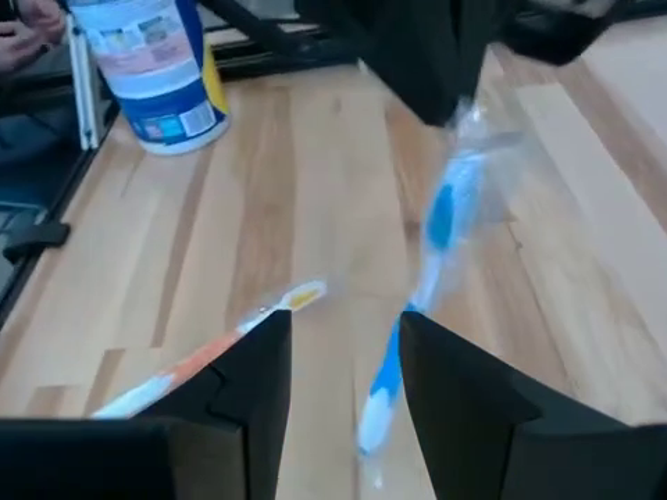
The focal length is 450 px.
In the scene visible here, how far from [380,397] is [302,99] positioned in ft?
1.180

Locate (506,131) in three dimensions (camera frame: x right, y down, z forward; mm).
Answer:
(158, -109, 424)

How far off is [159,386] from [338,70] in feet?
1.366

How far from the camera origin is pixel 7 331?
33.4 centimetres

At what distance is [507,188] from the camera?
37.3cm

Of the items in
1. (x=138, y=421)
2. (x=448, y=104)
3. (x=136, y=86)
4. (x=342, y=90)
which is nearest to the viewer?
(x=138, y=421)

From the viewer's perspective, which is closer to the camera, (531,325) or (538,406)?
(538,406)

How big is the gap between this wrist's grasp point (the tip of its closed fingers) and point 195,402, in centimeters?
5.2

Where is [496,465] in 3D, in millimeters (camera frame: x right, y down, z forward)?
(23, 30, 64)

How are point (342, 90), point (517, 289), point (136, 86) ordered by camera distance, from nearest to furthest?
point (517, 289)
point (136, 86)
point (342, 90)

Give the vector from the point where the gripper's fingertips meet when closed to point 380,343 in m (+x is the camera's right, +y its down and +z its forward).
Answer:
(0.026, 0.041, 0.182)

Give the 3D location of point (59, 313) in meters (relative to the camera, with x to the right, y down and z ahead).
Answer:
(-0.217, 0.050, 0.340)

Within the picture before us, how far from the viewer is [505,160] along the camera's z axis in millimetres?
397

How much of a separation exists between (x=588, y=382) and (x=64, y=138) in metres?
1.168

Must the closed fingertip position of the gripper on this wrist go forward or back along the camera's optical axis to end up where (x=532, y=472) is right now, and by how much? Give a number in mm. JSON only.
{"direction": "back", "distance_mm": 54}

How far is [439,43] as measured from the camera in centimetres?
12.0

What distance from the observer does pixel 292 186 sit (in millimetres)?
408

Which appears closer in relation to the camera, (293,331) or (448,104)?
(448,104)

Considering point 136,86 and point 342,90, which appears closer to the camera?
point 136,86

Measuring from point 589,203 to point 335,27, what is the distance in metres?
0.277

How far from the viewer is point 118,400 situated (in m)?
0.284

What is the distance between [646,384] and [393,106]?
1.085 feet

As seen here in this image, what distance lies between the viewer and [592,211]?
1.137 feet

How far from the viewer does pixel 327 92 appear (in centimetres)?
51.2

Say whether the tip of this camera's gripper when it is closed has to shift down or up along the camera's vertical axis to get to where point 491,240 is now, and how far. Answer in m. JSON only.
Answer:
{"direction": "up", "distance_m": 0.026}

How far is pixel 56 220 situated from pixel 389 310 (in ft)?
1.092

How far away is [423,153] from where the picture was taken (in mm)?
417
